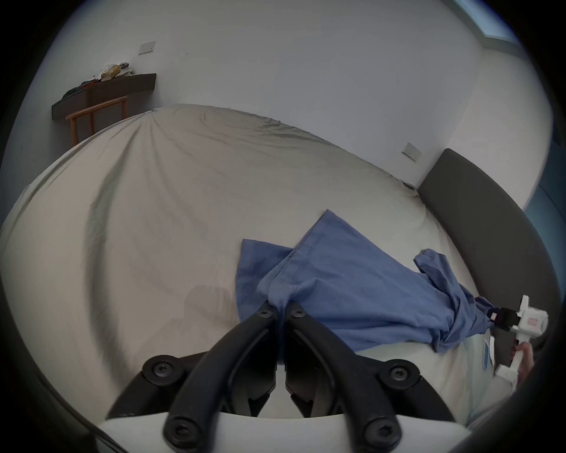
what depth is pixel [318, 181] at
That's 18.9 inches.
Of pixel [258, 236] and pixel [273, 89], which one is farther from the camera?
My answer is pixel [273, 89].
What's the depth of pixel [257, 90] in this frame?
It's about 31.6 inches away.
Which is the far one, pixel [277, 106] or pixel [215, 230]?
That would be pixel [277, 106].
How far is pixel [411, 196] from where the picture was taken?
34.5 inches, roughly.
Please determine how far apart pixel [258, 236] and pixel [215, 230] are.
I get 2.7 inches.
